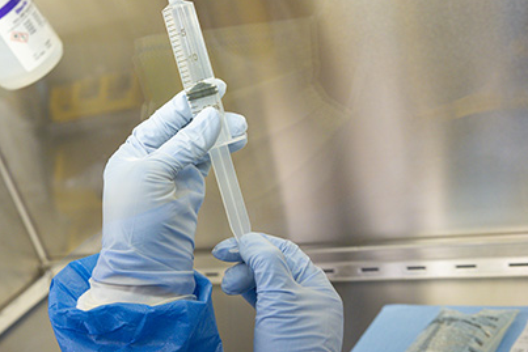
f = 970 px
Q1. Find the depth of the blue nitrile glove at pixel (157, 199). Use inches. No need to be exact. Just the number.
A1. 30

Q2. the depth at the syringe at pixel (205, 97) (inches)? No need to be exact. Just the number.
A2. 31

